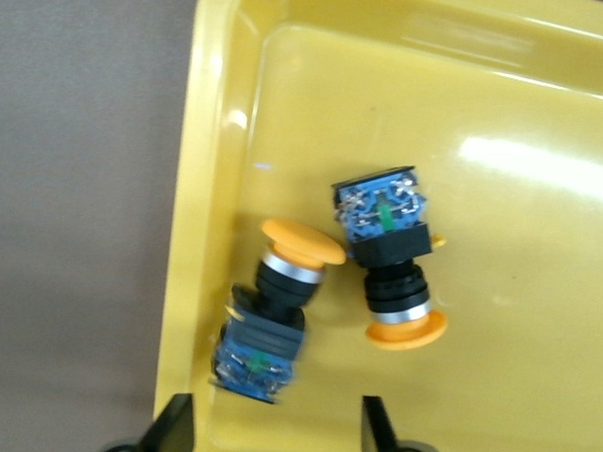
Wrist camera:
How long is the orange-yellow cap seen at <301, 245> from one end to the other?
3.7cm
